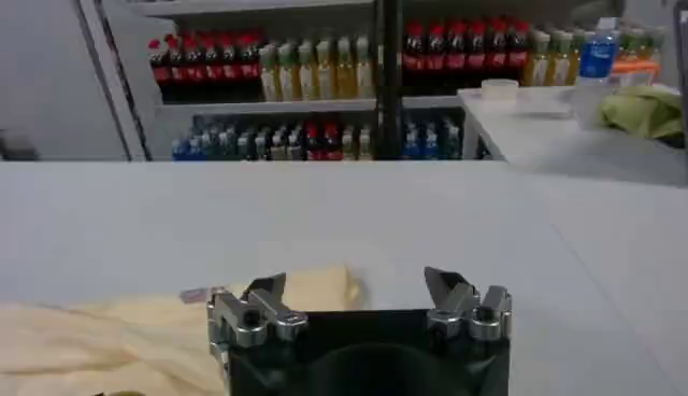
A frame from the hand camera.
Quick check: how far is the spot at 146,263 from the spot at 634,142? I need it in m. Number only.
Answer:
0.854
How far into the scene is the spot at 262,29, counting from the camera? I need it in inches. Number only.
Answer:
60.5
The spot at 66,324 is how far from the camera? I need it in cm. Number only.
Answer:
33.2
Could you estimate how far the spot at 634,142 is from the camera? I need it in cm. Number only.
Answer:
68.0
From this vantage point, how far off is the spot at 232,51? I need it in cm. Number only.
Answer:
132.0
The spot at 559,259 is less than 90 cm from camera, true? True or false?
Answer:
True
